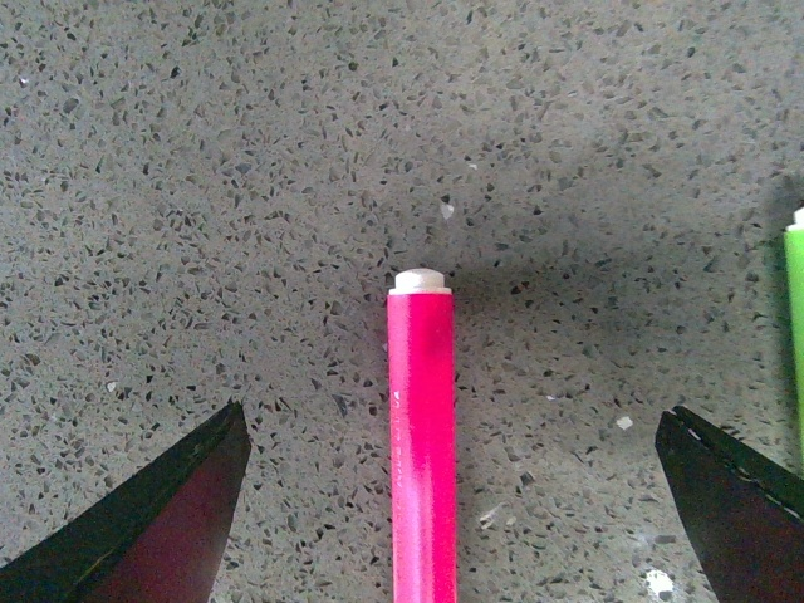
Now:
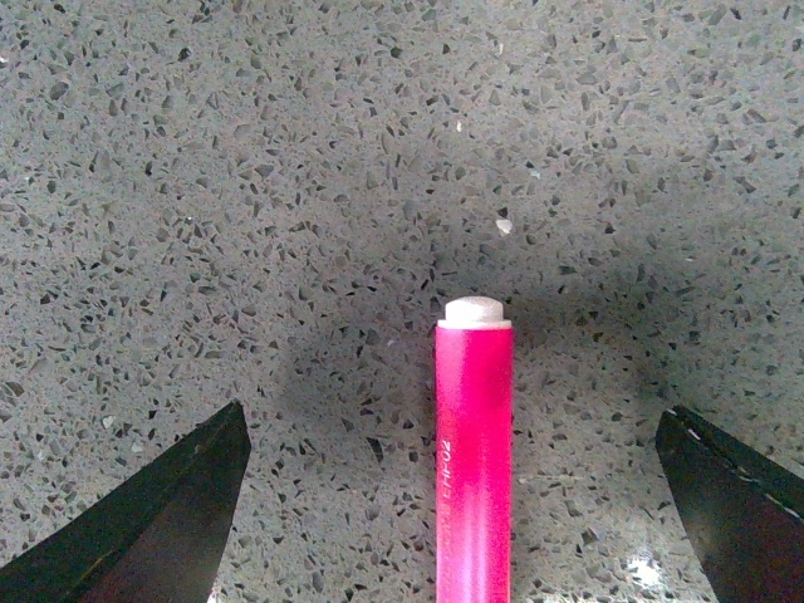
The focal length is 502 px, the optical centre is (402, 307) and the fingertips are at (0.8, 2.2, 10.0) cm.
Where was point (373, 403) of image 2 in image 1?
[338, 365]
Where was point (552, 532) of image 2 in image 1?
[494, 475]
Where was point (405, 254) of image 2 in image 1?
[363, 236]
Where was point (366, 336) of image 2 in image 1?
[331, 307]
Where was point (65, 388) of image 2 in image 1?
[75, 358]
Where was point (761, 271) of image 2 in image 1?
[669, 244]
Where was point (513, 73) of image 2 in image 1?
[452, 81]
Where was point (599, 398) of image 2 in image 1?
[533, 357]
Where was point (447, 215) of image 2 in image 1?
[398, 202]
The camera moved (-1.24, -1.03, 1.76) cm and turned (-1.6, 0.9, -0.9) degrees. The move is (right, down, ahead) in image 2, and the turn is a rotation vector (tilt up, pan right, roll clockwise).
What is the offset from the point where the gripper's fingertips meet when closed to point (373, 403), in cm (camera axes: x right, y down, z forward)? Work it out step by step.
In image 1: (338, 365)
Lens distortion: small
With the camera's turn undone = (338, 365) rotated by (1.6, -0.9, 0.9) degrees = (329, 350)
Parallax in y = 350 - 403 = -53 px
Pixels from centre = 350 - 307 = 43 px
Depth = (focal length * move down - pixels from centre * move ahead) / parallax = (502 * (-1.03) - 43 * 1.76) / (-53) = (-517.06 - 75.68) / (-53) = -592.74 / (-53) = 11.2 cm
Right of the camera = (x - centre x) * depth / focal length = (373 - 402) * 11.2 / 502 = -0.6 cm
Down from the camera = (y - centre y) * depth / focal length = (403 - 307) * 11.2 / 502 = 2.1 cm
Offset = (right, down, depth) - fingertips = (-0.6, 2.1, 11.2) - (0.8, 2.2, 10.0) = (-1.4, -0.1, 1.2) cm
If I closed now, would that point be between the fingertips? maybe
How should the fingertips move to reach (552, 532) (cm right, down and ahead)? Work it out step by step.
In image 1: (494, 475)
Lens distortion: small
With the camera's turn undone = (494, 475) rotated by (1.6, -0.9, 0.9) degrees = (483, 460)
Parallax in y = 460 - 532 = -72 px
Pixels from centre = 460 - 307 = 153 px
Depth = (focal length * move down - pixels from centre * move ahead) / parallax = (502 * (-1.03) - 153 * 1.76) / (-72) = (-517.06 - 269.28) / (-72) = -786.34 / (-72) = 10.9 cm
Right of the camera = (x - centre x) * depth / focal length = (552 - 402) * 10.9 / 502 = 3.3 cm
Down from the camera = (y - centre y) * depth / focal length = (532 - 307) * 10.9 / 502 = 4.9 cm
Offset = (right, down, depth) - fingertips = (3.3, 4.9, 10.9) - (0.8, 2.2, 10.0) = (2.5, 2.7, 0.9) cm
If I closed now, would that point be between the fingertips? no
